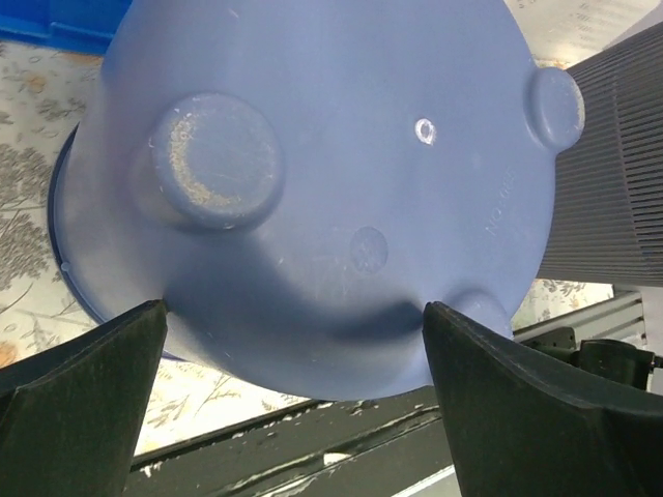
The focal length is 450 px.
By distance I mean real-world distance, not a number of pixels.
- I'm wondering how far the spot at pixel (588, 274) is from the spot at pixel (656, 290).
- Approximately 43 cm.
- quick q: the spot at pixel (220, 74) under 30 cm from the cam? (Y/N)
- Y.
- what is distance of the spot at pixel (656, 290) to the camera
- Approximately 76 cm.
